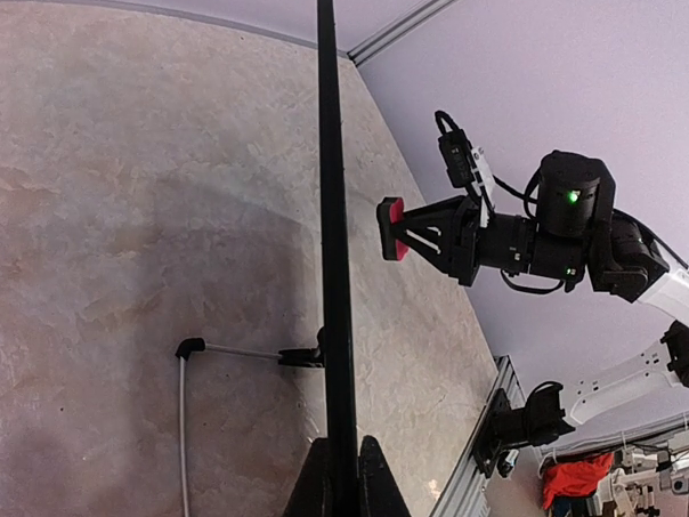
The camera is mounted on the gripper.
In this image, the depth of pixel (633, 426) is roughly 69.6cm.
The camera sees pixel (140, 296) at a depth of 27.8cm.
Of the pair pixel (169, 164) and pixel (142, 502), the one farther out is pixel (169, 164).
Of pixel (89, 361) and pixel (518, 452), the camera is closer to pixel (89, 361).
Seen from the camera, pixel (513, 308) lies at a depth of 78.9cm.
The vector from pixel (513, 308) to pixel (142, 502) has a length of 75.7cm.
